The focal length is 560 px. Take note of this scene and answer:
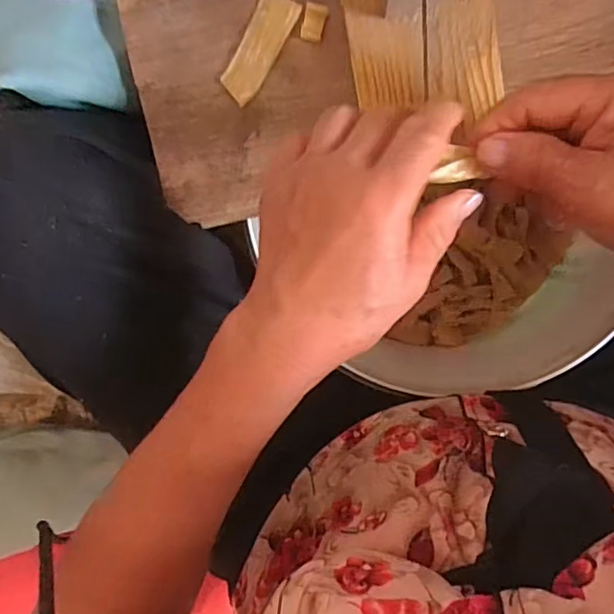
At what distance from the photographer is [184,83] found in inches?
15.56

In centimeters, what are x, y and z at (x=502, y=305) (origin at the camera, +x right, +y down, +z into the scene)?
(20.3, -0.1, 57.1)

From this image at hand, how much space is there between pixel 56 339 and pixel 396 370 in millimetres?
266

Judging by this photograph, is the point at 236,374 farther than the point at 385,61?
No

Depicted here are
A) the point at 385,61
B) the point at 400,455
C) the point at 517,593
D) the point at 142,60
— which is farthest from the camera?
the point at 142,60

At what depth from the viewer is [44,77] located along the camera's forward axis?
1.221ft

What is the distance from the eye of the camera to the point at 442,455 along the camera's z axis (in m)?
0.30

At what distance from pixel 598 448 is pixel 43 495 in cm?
40.9

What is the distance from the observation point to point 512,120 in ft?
0.88

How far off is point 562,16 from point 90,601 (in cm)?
42.9

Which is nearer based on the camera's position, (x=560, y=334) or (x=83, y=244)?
(x=83, y=244)

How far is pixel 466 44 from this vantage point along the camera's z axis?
35.0 centimetres

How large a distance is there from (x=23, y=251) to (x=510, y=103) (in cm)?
27.5

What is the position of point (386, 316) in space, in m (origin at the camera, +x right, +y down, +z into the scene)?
(0.037, 0.004, 0.256)

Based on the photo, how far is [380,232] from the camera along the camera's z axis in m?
0.24

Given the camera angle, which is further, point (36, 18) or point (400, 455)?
point (36, 18)

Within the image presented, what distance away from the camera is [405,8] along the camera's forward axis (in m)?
0.35

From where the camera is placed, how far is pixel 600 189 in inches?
9.43

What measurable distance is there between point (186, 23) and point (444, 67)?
0.18 metres

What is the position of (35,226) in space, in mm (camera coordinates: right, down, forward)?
(-155, -46, 334)

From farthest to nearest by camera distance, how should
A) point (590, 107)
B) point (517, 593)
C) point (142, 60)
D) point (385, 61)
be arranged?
point (142, 60), point (385, 61), point (590, 107), point (517, 593)

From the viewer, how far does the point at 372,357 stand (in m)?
0.53

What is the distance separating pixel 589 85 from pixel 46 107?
31.4 cm
